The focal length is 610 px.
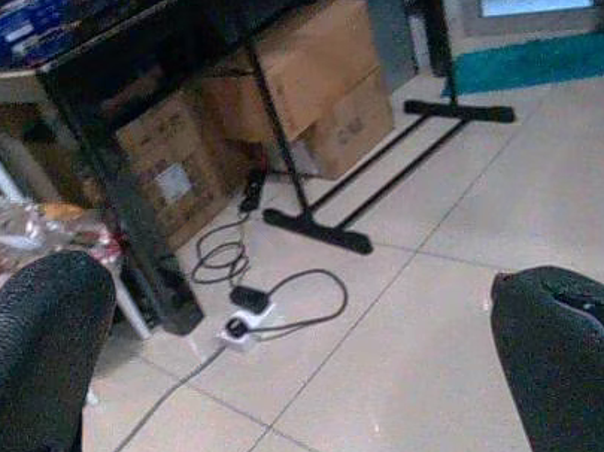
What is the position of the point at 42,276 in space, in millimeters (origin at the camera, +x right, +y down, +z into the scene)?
(-36, 7, 83)

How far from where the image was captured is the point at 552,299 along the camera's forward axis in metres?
0.09

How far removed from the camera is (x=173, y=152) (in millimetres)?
1600

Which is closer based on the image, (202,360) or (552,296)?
(552,296)

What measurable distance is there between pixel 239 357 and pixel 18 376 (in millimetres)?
1230

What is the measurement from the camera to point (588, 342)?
0.255ft

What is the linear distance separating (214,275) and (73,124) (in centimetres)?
55.9

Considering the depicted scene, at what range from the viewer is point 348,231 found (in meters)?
1.46

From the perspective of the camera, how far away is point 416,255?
1.37 m

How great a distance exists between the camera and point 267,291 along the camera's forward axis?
1409mm

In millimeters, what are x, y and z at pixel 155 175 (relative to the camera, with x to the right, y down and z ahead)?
(-378, -131, 1565)

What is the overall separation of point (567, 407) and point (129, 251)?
123.9 centimetres

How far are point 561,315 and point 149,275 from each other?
125.3 centimetres

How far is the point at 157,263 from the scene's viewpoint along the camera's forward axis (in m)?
1.29

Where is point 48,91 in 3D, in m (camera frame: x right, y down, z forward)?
(-0.447, -0.237, 1.052)

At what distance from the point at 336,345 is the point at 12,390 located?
46.38 inches

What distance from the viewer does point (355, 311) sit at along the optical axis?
4.206 ft

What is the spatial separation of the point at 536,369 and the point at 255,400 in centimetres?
112.0

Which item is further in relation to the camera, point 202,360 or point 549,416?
point 202,360

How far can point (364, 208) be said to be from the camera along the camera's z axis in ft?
5.12
